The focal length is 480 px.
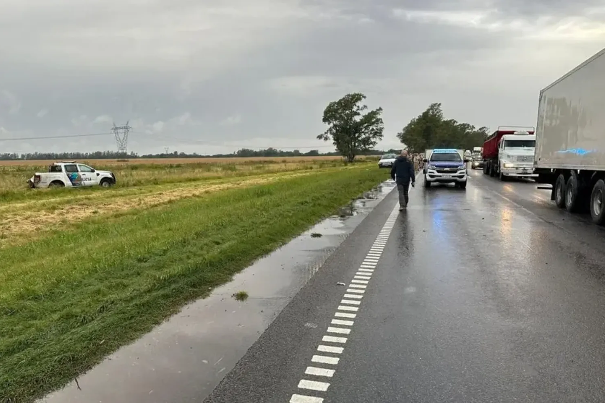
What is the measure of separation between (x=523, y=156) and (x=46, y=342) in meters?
28.9

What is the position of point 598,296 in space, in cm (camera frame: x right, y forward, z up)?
(348, 560, -112)

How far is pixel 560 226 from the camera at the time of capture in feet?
36.0

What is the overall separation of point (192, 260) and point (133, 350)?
3.17 m

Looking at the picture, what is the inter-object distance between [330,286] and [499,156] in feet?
89.8

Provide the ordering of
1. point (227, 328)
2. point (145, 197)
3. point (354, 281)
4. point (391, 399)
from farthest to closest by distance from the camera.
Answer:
point (145, 197), point (354, 281), point (227, 328), point (391, 399)

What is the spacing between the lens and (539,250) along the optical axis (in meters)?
8.27

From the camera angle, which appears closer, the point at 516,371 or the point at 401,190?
the point at 516,371

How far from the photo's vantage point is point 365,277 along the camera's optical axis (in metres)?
6.60

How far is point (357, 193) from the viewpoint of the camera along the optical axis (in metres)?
20.7

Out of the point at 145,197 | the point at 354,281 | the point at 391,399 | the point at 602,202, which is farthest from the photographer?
the point at 145,197

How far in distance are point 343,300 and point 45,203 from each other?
18216 millimetres

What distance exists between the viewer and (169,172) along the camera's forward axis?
4383 centimetres

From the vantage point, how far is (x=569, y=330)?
456 cm

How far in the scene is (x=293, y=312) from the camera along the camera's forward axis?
517 cm

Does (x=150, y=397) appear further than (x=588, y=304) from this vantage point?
No

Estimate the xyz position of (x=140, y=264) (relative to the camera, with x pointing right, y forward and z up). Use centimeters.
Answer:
(-246, 724, -96)

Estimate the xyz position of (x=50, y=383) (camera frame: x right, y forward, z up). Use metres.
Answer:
(-1.87, 3.54, -1.36)

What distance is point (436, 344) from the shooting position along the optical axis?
424 centimetres

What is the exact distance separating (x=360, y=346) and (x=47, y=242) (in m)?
8.74

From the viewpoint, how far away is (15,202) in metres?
21.4

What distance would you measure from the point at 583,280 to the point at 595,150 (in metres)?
6.39
